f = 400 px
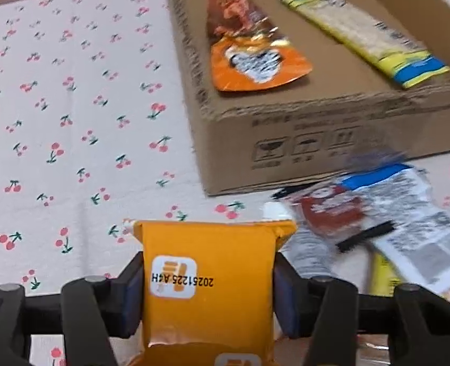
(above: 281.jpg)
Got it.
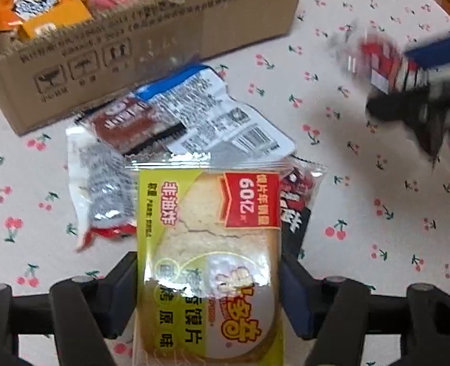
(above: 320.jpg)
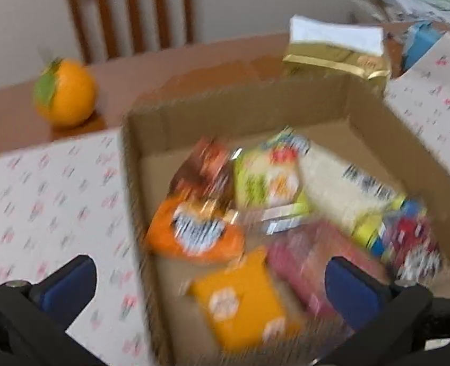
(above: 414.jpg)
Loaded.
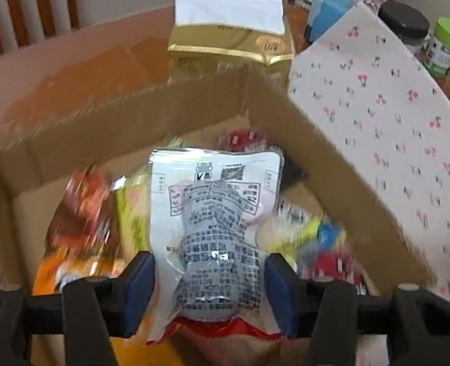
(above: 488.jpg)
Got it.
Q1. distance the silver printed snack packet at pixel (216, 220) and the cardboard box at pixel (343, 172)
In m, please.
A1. The silver printed snack packet at pixel (216, 220) and the cardboard box at pixel (343, 172) sit about 0.167 m from each other.

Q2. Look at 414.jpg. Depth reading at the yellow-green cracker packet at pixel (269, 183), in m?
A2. The estimated depth of the yellow-green cracker packet at pixel (269, 183) from the camera is 0.329 m.

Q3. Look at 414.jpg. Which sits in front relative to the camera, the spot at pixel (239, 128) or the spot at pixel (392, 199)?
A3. Of the spot at pixel (239, 128) and the spot at pixel (392, 199), the one in front from the camera's view is the spot at pixel (392, 199).

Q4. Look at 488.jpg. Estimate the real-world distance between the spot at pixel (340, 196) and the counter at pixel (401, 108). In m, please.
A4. As the crow flies, the spot at pixel (340, 196) to the counter at pixel (401, 108) is 0.211 m.

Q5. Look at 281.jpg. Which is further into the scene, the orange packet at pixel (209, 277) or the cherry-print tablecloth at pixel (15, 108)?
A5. Of the orange packet at pixel (209, 277) and the cherry-print tablecloth at pixel (15, 108), the one with the larger depth is the cherry-print tablecloth.

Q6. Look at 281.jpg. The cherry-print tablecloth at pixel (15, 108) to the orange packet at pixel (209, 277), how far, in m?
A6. A straight line from the cherry-print tablecloth at pixel (15, 108) to the orange packet at pixel (209, 277) would be 0.260 m long.

